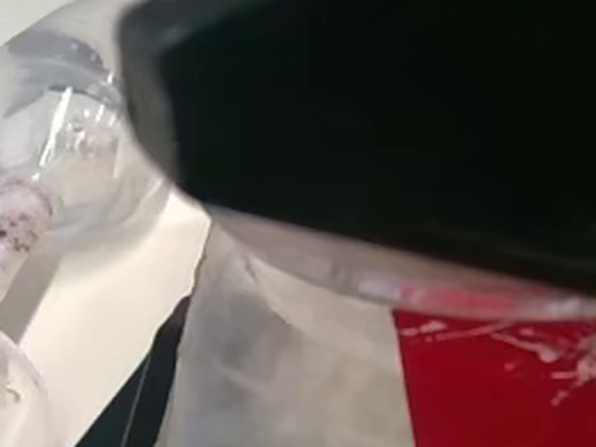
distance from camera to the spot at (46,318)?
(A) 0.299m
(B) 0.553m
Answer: (A) 0.299m
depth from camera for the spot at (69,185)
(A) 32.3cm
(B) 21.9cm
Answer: (A) 32.3cm
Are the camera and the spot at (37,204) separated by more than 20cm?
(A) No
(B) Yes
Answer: (B) Yes
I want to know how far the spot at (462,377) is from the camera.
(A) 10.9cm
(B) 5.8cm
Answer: (B) 5.8cm
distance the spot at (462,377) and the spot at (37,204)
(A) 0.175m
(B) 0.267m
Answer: (B) 0.267m
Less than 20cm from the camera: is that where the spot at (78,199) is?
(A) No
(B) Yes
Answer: (A) No
